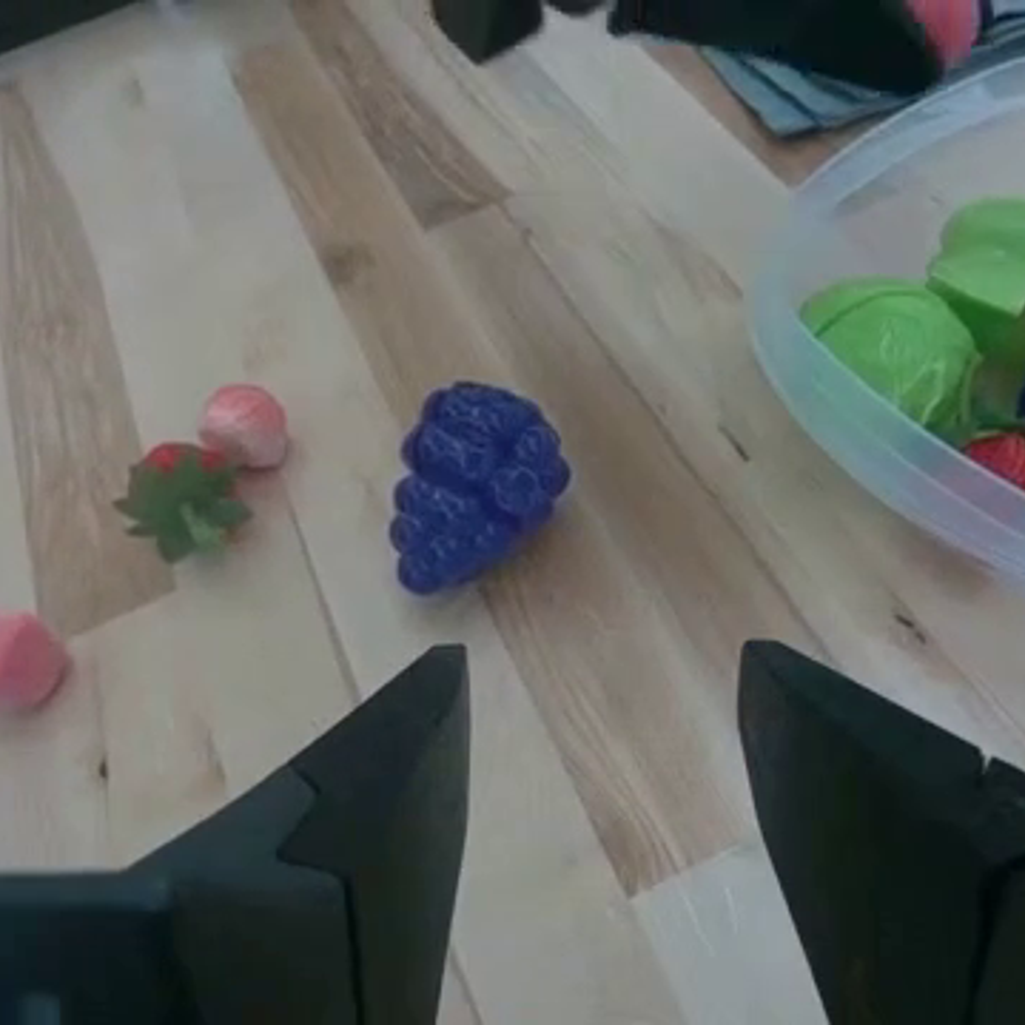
**the small red toy strawberry @ (x=183, y=508) broader than 0.8 inches**
yes

**The grey-blue cloth and the small red toy strawberry @ (x=183, y=508): which is further from the camera?**
the grey-blue cloth

